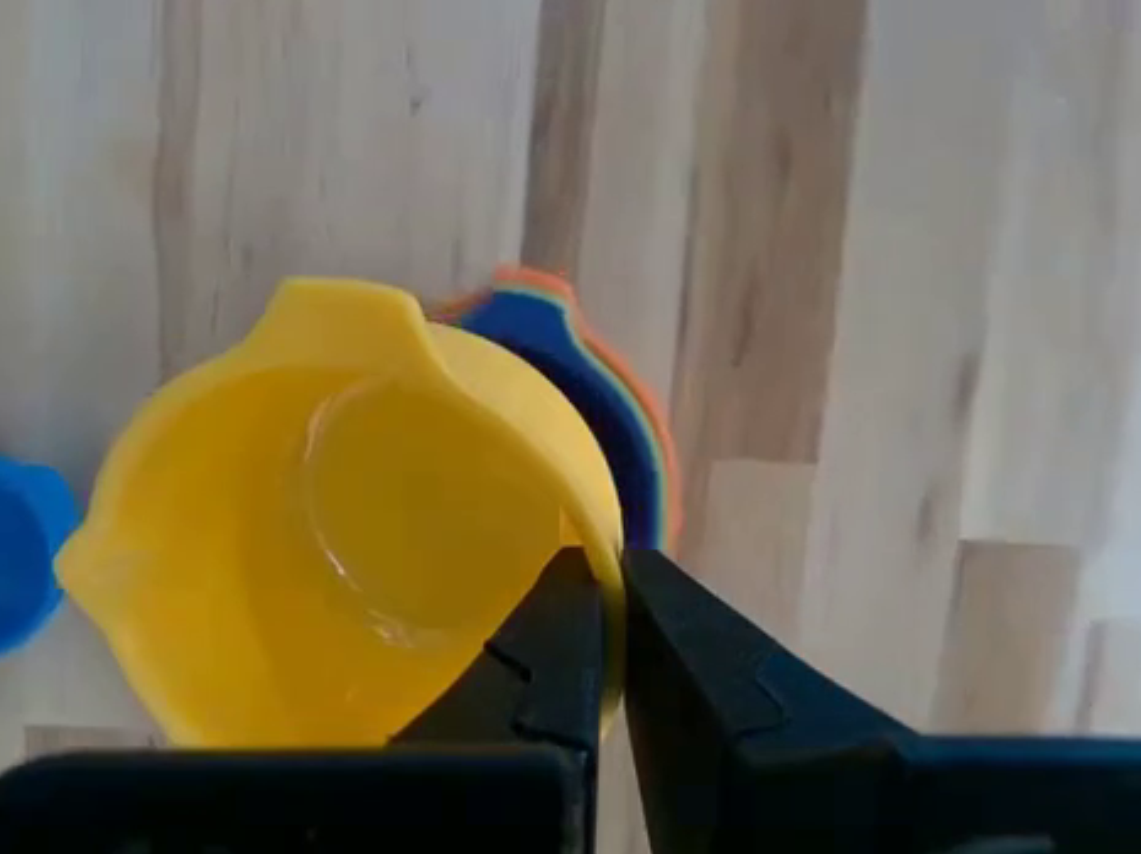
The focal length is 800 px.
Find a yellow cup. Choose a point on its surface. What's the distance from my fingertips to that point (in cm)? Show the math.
Where the fingertips would meet: at (611, 578), depth ≈ 10.9 cm
Yellow cup: at (354, 479), depth ≈ 13.1 cm
Forward = object depth − fingertip depth = 13.1 − 10.9 = 2.2 cm
Right of the fingertips ≈ -4.0 cm
Down from the fingertips ≈ -1.2 cm
Total distance = √(forward² + right² + down²) = √(2.2² + (-4.0)² + (-1.2)²) = 4.7 cm
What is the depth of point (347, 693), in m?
0.127
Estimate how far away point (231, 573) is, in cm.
12.5
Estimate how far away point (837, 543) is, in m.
0.228
